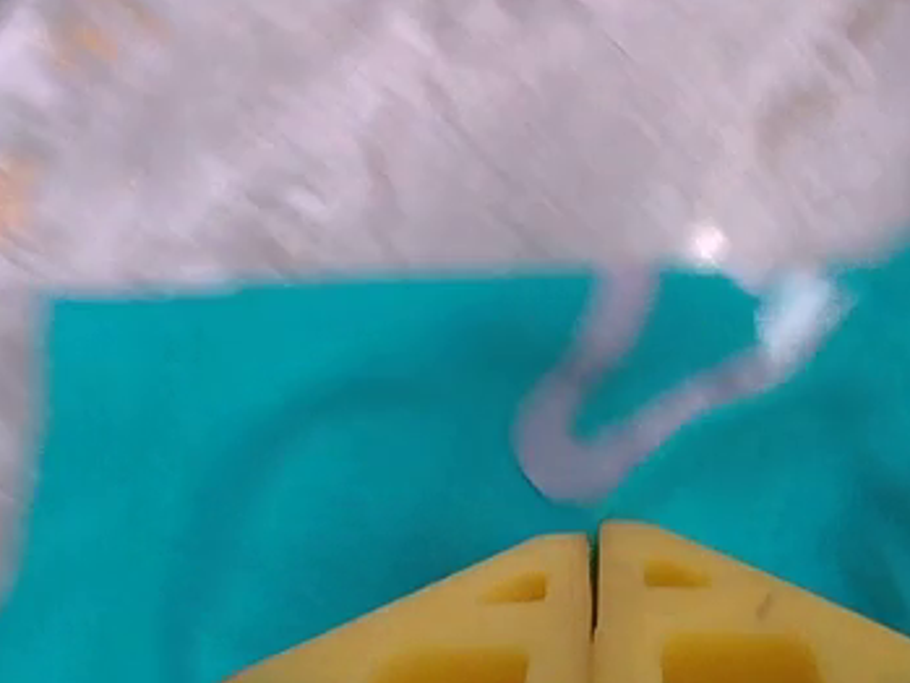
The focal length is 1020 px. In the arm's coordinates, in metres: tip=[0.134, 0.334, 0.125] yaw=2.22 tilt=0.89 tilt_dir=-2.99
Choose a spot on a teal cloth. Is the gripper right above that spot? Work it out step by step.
Teal cloth: at (272, 457)
Going straight down, the gripper lands at: (293, 556)
Error right in the image ≈ -0.005 m
Error up in the image ≈ 0.016 m
Image right, in the arm's axes = (cos(yaw), sin(yaw)) = (cos(2.22), sin(2.22)) = (-0.605, 0.797)
Image up, in the arm's axes = (-sin(yaw), cos(yaw)) = (-0.797, -0.605)
Move = error right × image right + error up × image up = -0.005 × (-0.605, 0.797) + 0.016 × (-0.797, -0.605) = (-0.010, -0.014) m
Goal = tip + move = (0.134, 0.334) + (-0.010, -0.014) = (0.124, 0.320) m
Distance to move = √((-0.010)² + (-0.014)²) = 0.017 m
Lined up (within 0.02 m)? 0.017 < 0.02, so yes
